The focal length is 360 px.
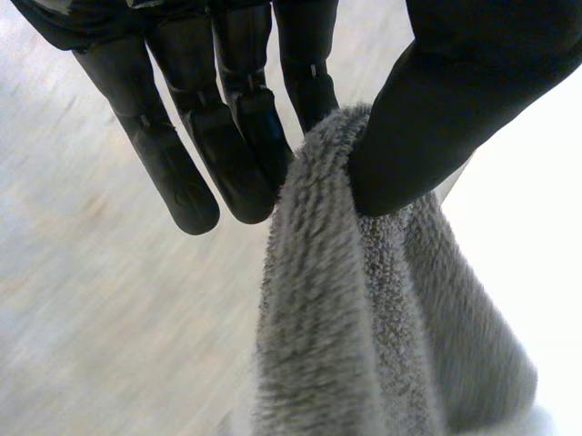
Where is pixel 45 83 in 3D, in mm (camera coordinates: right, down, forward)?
(-354, -198, 506)

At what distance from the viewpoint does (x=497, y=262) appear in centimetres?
36.9

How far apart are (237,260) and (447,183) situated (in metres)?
0.400

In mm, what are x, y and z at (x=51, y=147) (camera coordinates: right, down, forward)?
(-334, -102, 492)

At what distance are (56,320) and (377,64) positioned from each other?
0.655 meters

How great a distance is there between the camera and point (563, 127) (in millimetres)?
453

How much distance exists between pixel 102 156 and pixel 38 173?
0.272ft

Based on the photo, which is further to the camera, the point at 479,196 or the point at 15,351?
the point at 479,196

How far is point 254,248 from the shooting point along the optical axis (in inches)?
21.08

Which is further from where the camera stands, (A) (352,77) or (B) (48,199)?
(A) (352,77)

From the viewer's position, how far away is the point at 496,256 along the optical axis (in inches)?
14.87

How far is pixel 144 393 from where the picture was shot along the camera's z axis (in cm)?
46.2

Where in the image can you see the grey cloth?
(364, 328)

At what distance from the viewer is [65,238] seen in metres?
0.475

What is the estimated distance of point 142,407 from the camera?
0.459m

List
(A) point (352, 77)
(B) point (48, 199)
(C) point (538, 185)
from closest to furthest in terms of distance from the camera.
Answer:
(C) point (538, 185) < (B) point (48, 199) < (A) point (352, 77)

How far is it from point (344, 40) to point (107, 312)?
0.594 m

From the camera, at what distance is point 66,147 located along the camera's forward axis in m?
0.497
